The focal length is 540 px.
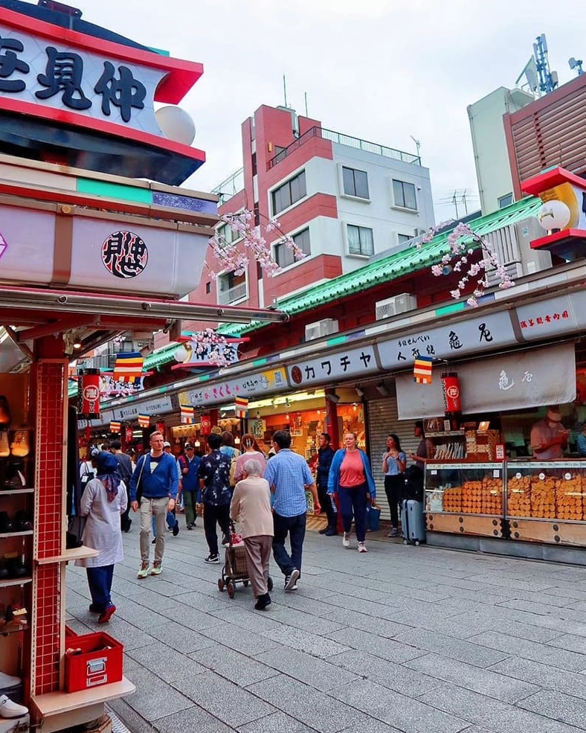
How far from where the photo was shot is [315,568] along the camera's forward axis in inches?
331

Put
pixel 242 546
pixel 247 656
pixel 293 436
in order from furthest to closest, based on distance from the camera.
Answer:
pixel 293 436 > pixel 242 546 > pixel 247 656

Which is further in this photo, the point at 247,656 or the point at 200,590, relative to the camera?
the point at 200,590

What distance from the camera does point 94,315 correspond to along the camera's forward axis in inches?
152

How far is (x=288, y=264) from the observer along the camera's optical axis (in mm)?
24144

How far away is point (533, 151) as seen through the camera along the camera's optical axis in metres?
11.0

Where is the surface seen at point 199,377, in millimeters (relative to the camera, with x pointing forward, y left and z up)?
(17602, 3027, -360)

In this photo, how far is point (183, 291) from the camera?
4.16 m

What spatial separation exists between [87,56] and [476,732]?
215 inches

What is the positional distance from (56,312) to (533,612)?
18.1 feet

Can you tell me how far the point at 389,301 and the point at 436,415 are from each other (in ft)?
8.50

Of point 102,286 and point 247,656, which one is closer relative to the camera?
point 102,286

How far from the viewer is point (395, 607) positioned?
623 cm

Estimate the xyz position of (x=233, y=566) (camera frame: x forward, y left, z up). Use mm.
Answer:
(7204, 785, -2656)

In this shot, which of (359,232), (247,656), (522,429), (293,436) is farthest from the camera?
(359,232)

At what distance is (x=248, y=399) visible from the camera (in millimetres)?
16331

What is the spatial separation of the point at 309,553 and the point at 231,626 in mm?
4026

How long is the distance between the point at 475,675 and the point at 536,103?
10.9m

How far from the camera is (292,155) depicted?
25.3 meters

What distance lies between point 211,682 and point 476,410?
6814 mm

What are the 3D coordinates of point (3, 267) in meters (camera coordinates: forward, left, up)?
(3.48, 1.85, 0.63)

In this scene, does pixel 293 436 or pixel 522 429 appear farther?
pixel 293 436

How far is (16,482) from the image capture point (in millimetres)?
4232
